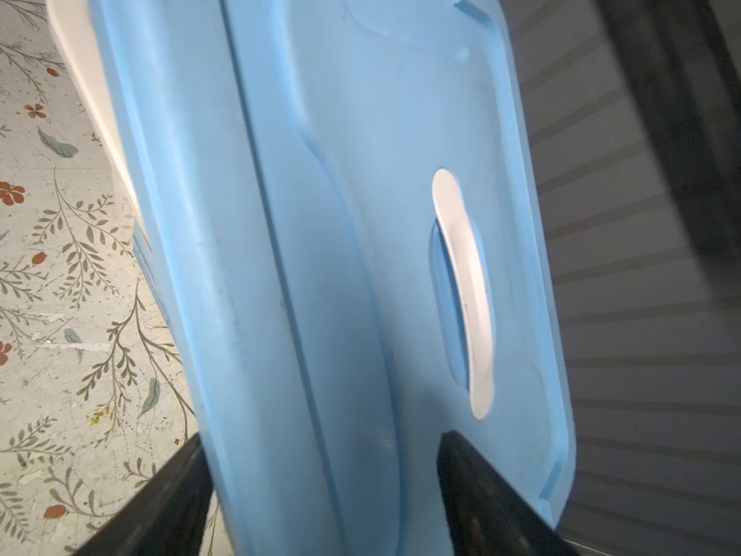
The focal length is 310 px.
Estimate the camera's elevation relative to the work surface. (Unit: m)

0.293

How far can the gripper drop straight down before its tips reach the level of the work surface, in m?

0.206

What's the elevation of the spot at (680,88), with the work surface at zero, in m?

0.296

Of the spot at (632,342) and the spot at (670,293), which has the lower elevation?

spot at (632,342)

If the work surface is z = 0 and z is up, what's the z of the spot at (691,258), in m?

0.261

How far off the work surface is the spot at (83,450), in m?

0.000

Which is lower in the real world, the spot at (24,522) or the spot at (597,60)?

spot at (24,522)

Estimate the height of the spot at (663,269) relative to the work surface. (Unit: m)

0.239

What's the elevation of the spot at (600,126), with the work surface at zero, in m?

0.237

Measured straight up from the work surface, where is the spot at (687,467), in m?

0.193

